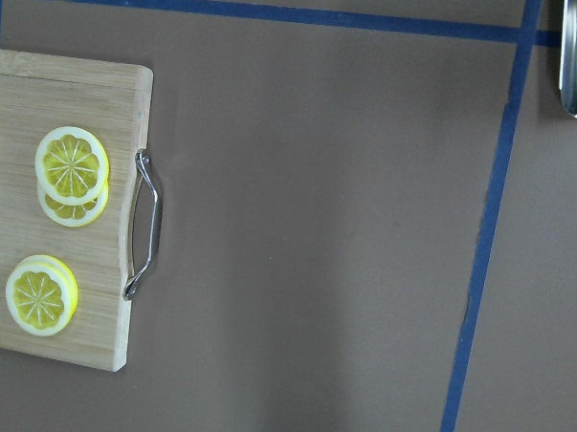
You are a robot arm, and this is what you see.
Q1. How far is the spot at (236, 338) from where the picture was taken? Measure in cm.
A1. 35.2

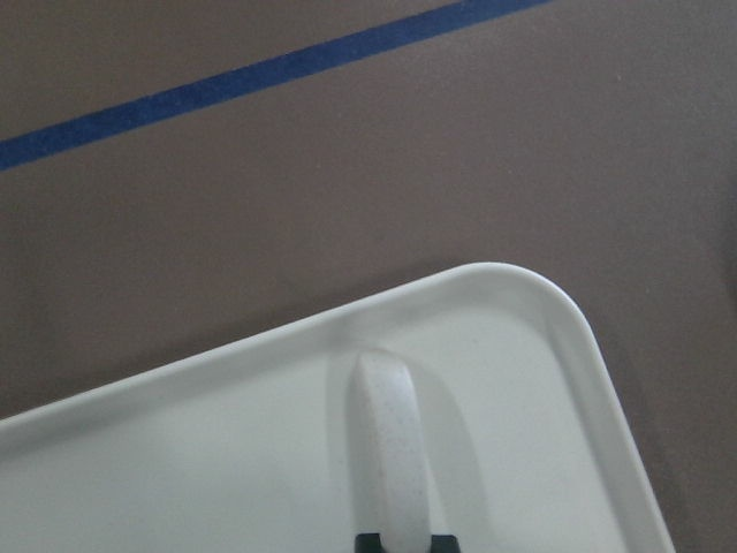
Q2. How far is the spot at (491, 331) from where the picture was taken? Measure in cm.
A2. 17.4

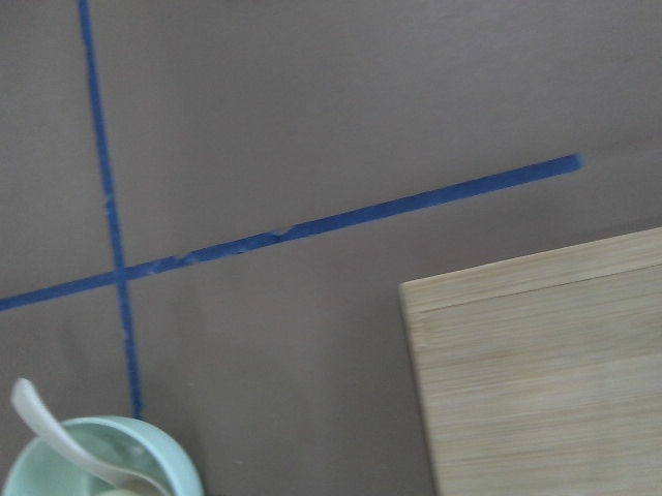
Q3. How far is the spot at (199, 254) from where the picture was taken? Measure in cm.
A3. 34.5

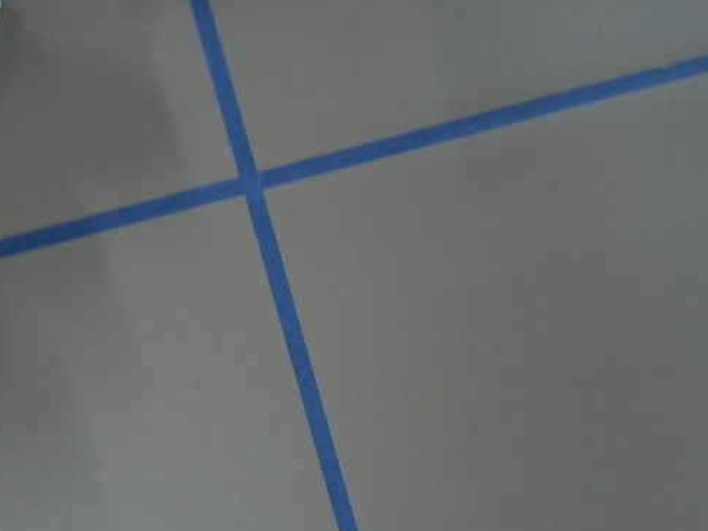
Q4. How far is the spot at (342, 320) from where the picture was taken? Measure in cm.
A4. 35.0

